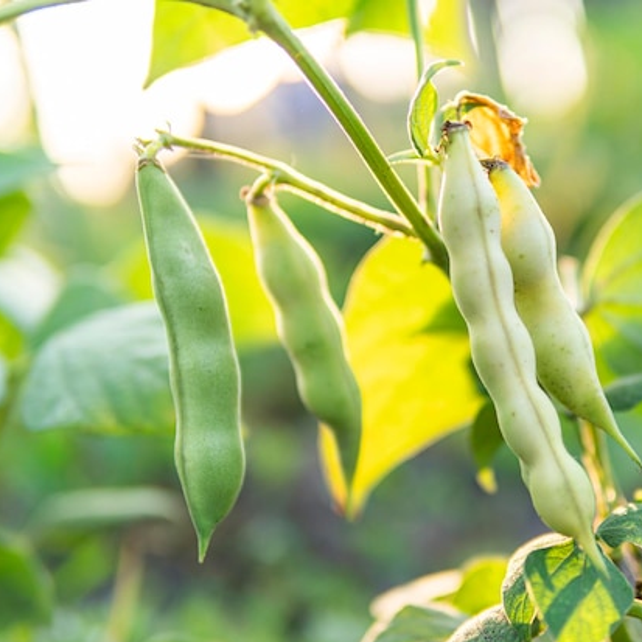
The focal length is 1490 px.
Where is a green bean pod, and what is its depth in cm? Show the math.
Location: (507, 345)
Edge pixels: (445, 128), (594, 563)
Size in the image = √((594 − 445)² + (563 − 128)²) = 460 px
Actual size ≈ 10.4 cm
Distance from the camera = focal length × actual size ÷ size in the image = 1490 × 10.4 ÷ 460 = 33.7 cm
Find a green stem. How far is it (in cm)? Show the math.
Location: (294, 184)
Edge pixels: (157, 131), (412, 233)
Size in the image = √((412 − 157)² + (233 − 131)²) = 275 px
Actual size ≈ 6.7 cm
Distance from the camera = focal length × actual size ÷ size in the image = 1490 × 6.7 ÷ 275 = 36.3 cm
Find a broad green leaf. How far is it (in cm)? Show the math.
Location: (403, 359)
Edge pixels: (356, 512), (406, 241)
Size in the image = √((406 − 356)² + (512 − 241)²) = 276 px
Actual size ≈ 8.7 cm
Distance from the camera = focal length × actual size ÷ size in the image = 1490 × 8.7 ÷ 276 = 47.0 cm
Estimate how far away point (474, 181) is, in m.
0.335
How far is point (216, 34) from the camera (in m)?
0.422
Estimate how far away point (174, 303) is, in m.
0.358
